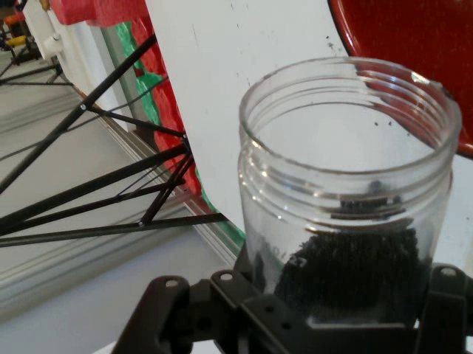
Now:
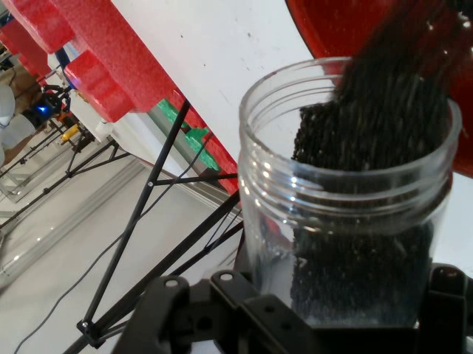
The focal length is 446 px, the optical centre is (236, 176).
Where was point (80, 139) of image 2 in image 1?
[22, 52]
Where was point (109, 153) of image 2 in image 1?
[48, 76]
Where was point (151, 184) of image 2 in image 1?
[84, 108]
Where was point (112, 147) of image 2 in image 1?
[54, 71]
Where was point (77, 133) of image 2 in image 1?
[22, 45]
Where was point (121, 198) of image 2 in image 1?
[45, 126]
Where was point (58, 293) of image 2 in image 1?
out of view
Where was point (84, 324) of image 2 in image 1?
out of view
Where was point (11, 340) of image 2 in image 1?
out of view
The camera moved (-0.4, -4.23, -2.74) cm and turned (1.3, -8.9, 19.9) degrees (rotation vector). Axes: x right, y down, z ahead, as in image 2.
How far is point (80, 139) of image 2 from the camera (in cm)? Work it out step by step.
Same point in image 1: (22, 52)
Lens distortion: small
Without the rotation = (22, 52) rotated by (-1.3, 8.9, -19.9) degrees = (76, 133)
Disparity in y = 133 - 139 = -6 px, too small to triangulate
Depth by eye ≈ 339.9 cm
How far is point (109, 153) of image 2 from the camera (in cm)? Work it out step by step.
Same point in image 1: (48, 76)
Lens distortion: small
Without the rotation = (48, 76) rotated by (-1.3, 8.9, -19.9) degrees = (105, 146)
Disparity in y = 146 - 153 = -7 px, too small to triangulate
Depth by eye ≈ 294.1 cm
